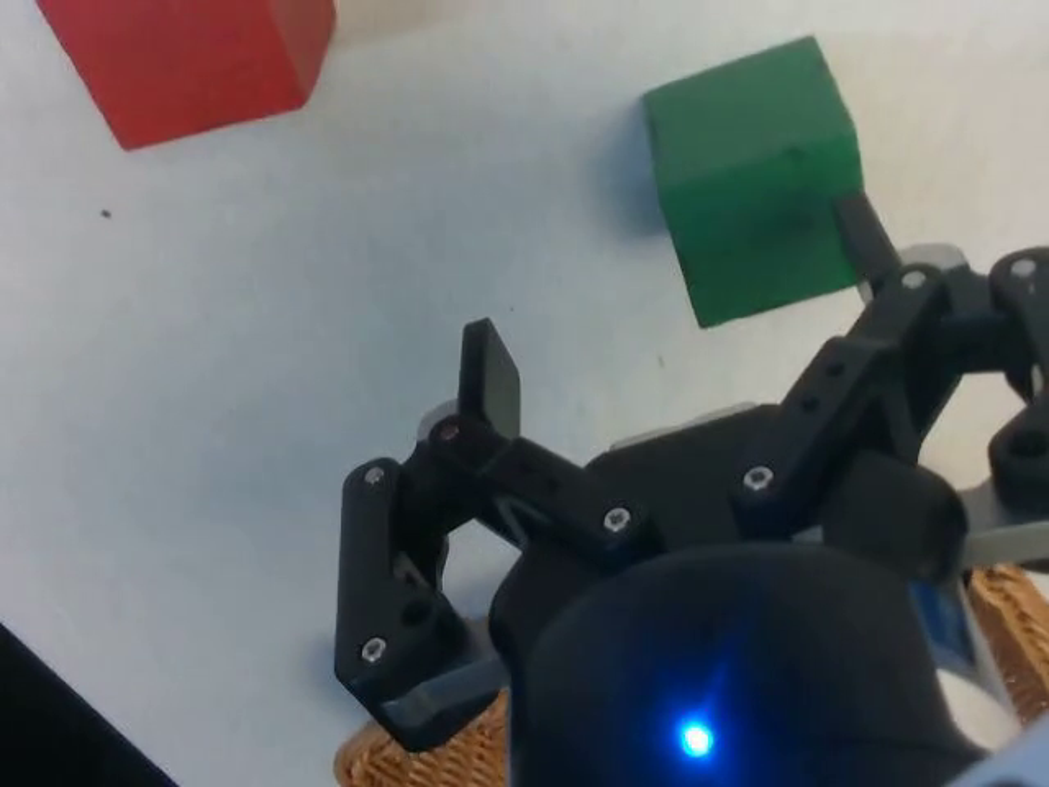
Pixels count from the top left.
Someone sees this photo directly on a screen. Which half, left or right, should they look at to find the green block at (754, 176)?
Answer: Right.
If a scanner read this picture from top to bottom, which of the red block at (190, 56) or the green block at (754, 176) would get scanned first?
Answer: The red block.
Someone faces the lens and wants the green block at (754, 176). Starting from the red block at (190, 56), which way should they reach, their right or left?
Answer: Left.
